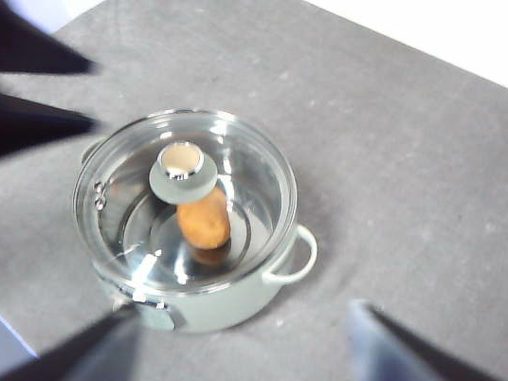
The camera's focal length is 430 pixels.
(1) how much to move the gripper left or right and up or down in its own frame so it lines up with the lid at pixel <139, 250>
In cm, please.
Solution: left 13.6 centimeters / down 15.4 centimeters
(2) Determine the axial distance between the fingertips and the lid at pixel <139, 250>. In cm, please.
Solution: about 38.3 centimeters
